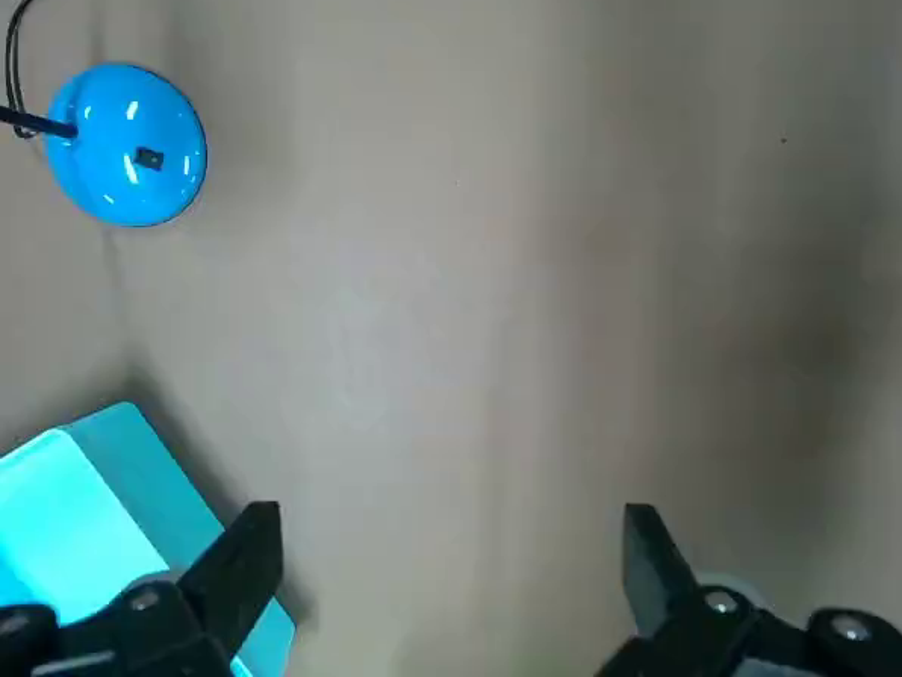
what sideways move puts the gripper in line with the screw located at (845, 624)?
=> 2.5 in to the right
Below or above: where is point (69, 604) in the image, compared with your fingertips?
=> below
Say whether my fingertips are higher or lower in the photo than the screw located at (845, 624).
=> higher
